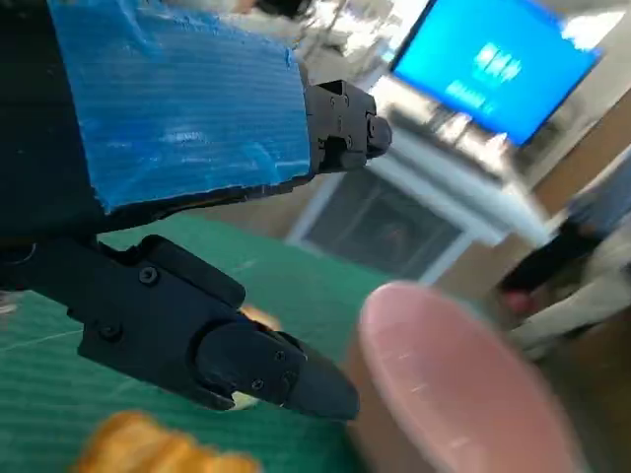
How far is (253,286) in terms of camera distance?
1.314 ft

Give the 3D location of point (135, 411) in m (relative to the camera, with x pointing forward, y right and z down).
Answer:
(0.249, -0.116, 0.112)

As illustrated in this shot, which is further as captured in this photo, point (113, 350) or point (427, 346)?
point (427, 346)

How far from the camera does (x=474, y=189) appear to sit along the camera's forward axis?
1.07 meters

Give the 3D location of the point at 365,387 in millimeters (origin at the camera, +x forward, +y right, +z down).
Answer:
(250, 33, 97)

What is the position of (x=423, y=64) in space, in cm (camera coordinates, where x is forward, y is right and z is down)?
(100.3, 28.5, -45.5)

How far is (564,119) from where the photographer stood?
3.00 metres

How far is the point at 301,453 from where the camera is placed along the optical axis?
285mm

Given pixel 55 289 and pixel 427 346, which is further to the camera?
pixel 427 346

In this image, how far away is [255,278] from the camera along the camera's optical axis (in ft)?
1.35

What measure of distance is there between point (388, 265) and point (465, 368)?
1.01m

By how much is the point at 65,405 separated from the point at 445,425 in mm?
305

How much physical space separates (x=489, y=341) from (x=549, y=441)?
92 millimetres

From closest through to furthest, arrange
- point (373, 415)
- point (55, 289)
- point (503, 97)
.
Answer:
point (55, 289), point (373, 415), point (503, 97)

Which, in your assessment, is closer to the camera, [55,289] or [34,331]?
[55,289]

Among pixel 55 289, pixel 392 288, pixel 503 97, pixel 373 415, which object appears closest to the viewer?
pixel 55 289

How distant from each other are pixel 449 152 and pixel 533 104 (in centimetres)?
26.5

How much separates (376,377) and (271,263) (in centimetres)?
23.0

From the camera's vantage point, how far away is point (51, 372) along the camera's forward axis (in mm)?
242

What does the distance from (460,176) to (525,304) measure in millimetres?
1426

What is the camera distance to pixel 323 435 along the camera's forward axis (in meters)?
0.31

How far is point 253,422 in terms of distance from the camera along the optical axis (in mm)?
285

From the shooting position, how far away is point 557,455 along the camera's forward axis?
0.29 meters
